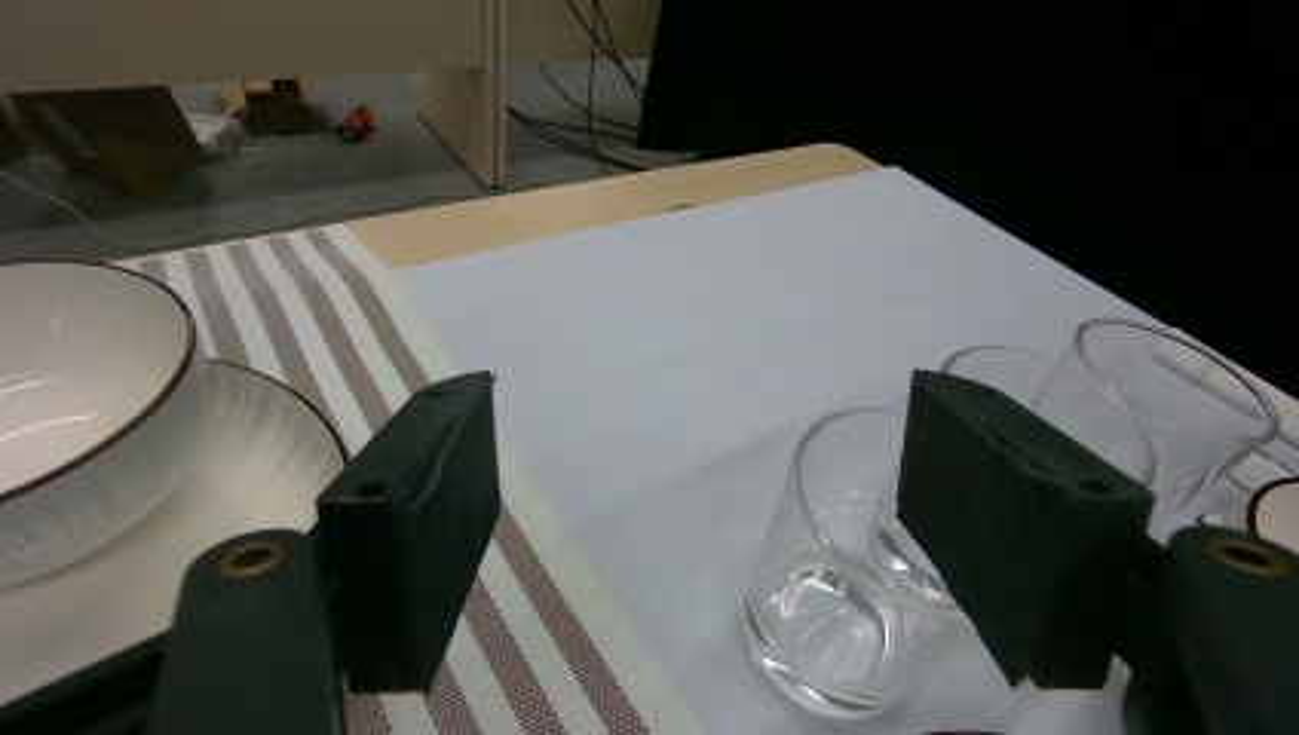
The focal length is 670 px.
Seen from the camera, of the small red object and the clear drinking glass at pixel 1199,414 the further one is the small red object.
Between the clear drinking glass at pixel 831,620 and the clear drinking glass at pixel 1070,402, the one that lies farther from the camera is the clear drinking glass at pixel 1070,402.
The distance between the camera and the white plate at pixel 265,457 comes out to 0.255 meters.
